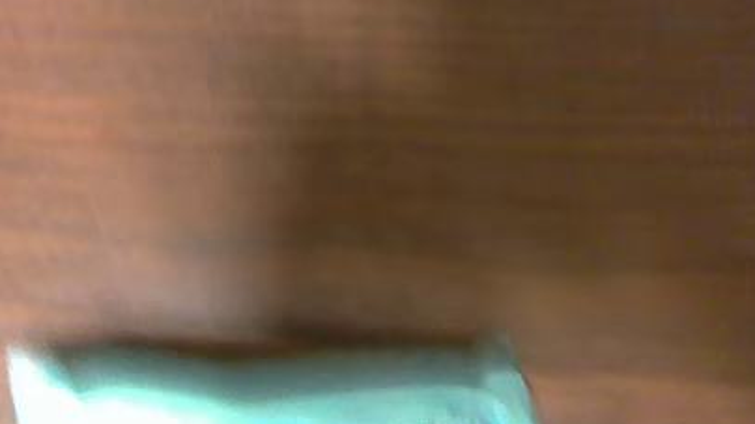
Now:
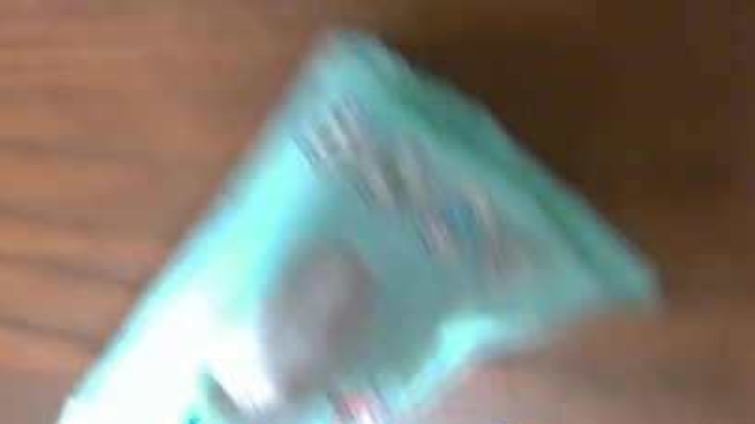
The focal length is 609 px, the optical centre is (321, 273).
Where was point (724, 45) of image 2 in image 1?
[612, 156]
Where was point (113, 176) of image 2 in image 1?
[52, 248]
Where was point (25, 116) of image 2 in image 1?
out of view
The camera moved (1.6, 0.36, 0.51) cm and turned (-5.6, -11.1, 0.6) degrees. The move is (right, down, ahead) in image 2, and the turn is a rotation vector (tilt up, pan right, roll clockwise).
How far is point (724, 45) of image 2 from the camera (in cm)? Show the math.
In image 1: (612, 156)
Lens distortion: small
With the camera's turn undone = (612, 156) rotated by (5.6, 11.1, -0.6) degrees = (783, 69)
Shift in x = 783 - 724 = 59 px
Pixels from centre = 783 - 321 = 462 px
Depth = (focal length * move right - pixels from centre * move ahead) / shift = (609 * 1.6 - 462 * 0.51) / 59 = (974.4 - 235.62) / 59 = 738.78 / 59 = 12.5 cm
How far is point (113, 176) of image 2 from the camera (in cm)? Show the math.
In image 1: (52, 248)
Lens distortion: small
With the camera's turn undone = (52, 248) rotated by (5.6, 11.1, -0.6) degrees = (181, 193)
Shift in x = 181 - 113 = 68 px
Pixels from centre = 181 - 321 = -140 px
Depth = (focal length * move right - pixels from centre * move ahead) / shift = (609 * 1.6 - (-140) * 0.51) / 68 = (974.4 - (-71.4)) / 68 = 1045.8 / 68 = 15.4 cm
